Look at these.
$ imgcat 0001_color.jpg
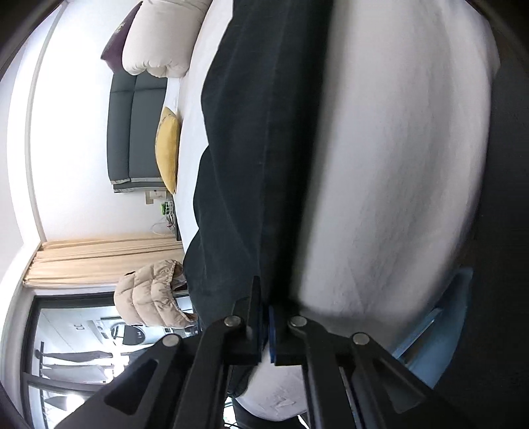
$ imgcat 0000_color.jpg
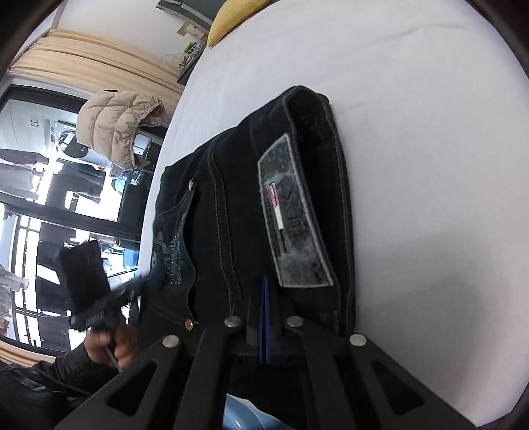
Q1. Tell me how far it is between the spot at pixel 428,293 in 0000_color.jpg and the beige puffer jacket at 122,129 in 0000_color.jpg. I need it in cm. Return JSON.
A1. {"estimate_cm": 146.3}

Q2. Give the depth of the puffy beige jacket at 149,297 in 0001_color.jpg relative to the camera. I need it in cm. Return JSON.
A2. {"estimate_cm": 126.0}

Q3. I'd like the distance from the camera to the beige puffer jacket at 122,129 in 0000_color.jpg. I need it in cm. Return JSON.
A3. {"estimate_cm": 91.9}

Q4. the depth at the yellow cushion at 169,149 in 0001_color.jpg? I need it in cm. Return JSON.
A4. {"estimate_cm": 90.5}

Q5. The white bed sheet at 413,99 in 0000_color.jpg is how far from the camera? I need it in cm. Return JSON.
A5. {"estimate_cm": 9.5}

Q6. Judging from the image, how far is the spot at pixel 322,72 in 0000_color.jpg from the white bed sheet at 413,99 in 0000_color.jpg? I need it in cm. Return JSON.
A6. {"estimate_cm": 11.0}

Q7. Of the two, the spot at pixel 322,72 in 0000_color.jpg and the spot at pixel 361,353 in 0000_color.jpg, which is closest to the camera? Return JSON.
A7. {"estimate": "spot at pixel 361,353 in 0000_color.jpg"}

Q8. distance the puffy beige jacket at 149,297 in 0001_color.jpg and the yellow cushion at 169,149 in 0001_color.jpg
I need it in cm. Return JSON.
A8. {"estimate_cm": 105.1}

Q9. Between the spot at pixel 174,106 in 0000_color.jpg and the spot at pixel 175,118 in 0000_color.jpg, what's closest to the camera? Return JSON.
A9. {"estimate": "spot at pixel 175,118 in 0000_color.jpg"}

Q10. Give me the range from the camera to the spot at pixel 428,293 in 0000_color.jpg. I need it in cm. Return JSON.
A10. {"estimate_cm": 7.6}

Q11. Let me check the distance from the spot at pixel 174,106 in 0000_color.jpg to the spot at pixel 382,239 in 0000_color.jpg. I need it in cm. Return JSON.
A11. {"estimate_cm": 176.8}

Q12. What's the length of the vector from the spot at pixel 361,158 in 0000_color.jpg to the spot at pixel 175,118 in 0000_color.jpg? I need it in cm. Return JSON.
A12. {"estimate_cm": 63.4}

